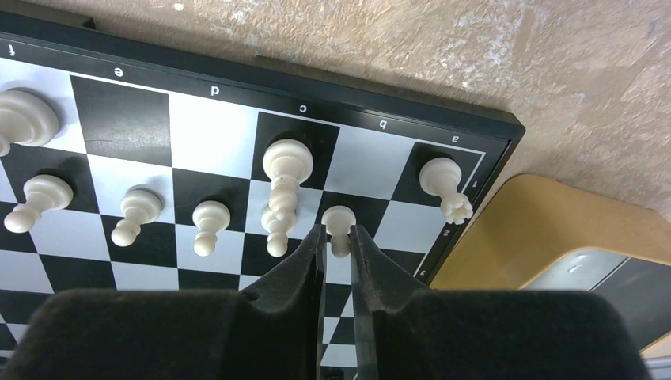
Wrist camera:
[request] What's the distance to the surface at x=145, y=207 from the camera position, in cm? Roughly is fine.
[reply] About 14 cm.
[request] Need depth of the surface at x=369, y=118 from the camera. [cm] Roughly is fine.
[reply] Around 13 cm.
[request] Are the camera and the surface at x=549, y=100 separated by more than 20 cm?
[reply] nope
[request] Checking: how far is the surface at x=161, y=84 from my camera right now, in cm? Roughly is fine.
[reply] It's 12 cm away.
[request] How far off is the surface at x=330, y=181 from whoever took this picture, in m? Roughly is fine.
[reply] The surface at x=330, y=181 sits about 0.15 m away.
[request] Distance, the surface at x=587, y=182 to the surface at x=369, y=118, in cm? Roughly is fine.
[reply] Approximately 13 cm.
